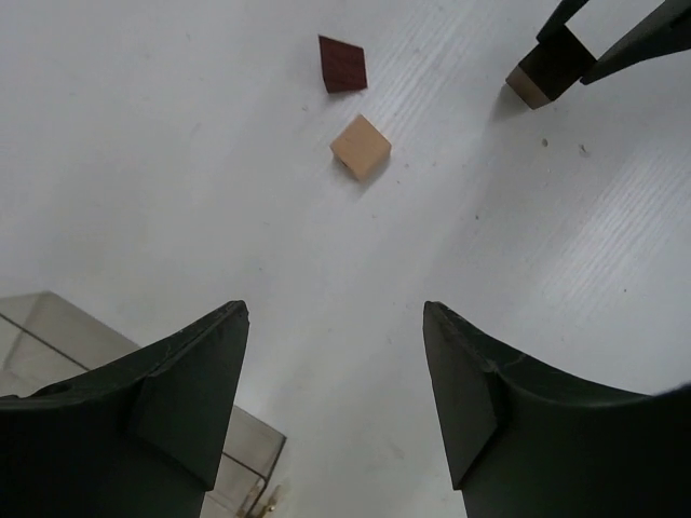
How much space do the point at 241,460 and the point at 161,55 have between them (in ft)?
1.019

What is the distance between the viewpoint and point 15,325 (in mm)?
328

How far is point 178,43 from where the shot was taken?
0.307m

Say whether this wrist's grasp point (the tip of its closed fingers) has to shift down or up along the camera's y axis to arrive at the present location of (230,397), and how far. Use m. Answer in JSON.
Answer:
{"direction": "down", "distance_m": 0.025}

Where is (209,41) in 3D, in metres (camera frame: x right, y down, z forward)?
(-0.101, -0.163, 0.306)

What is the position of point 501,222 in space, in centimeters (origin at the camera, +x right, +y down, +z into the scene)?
(11.0, -3.0, 30.3)

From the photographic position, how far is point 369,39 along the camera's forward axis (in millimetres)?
300

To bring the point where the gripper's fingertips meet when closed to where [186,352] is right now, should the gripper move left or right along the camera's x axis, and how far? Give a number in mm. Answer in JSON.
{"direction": "left", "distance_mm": 32}

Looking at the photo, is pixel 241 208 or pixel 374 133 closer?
pixel 374 133

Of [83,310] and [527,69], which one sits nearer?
[527,69]

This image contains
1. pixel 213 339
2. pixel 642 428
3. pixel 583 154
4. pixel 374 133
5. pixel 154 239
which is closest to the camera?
pixel 642 428

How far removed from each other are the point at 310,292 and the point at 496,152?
168 mm

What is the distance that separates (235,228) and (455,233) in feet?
0.527

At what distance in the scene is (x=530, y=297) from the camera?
0.305 metres

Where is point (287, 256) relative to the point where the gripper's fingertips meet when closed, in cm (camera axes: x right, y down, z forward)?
(-3.9, -2.3, 16.3)

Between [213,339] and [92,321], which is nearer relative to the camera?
[213,339]

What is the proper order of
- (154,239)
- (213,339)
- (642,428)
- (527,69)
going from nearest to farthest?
(642,428) → (213,339) → (527,69) → (154,239)

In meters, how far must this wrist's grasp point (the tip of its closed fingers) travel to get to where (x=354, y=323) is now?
0.166

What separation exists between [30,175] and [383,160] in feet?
0.881

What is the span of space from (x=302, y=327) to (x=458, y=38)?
0.774 ft

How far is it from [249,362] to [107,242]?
0.142 metres

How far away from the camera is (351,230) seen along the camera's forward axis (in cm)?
30.9

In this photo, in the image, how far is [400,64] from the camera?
30.0 cm

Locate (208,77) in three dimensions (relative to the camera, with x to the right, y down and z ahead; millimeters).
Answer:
(-102, -138, 307)

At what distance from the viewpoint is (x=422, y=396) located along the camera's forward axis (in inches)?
12.34

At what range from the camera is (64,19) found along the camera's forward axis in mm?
310

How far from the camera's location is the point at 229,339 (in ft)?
0.427
